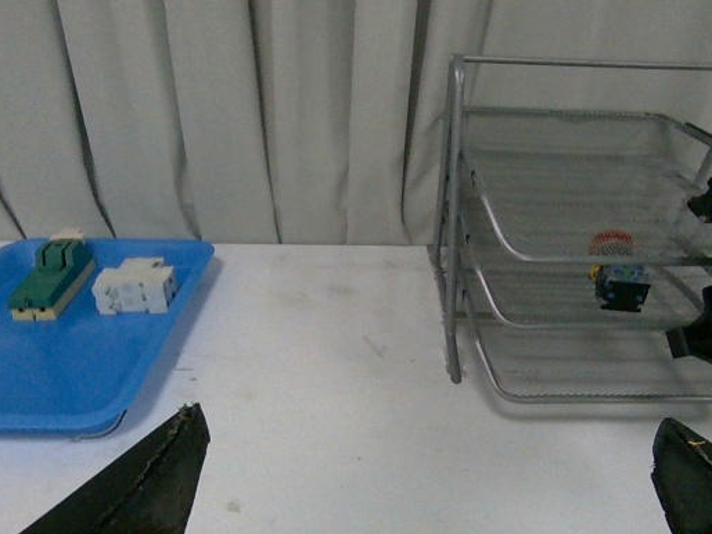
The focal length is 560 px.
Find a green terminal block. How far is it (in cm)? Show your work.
Position in the image: (64, 261)
Edge pixels: (20, 319), (81, 240)
Size in pixels = sqrt((81 - 20)^2 + (319 - 240)^2) = 100 px
Physical size ≈ 11.2 cm
Depth = focal length * physical size / size in pixels = 560 * 11.2 / 100 = 62.7 cm
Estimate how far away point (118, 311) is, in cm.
58.9
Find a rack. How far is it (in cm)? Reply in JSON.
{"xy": [588, 160], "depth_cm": 67.7}
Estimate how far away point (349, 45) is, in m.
0.593
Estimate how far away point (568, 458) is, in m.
0.432
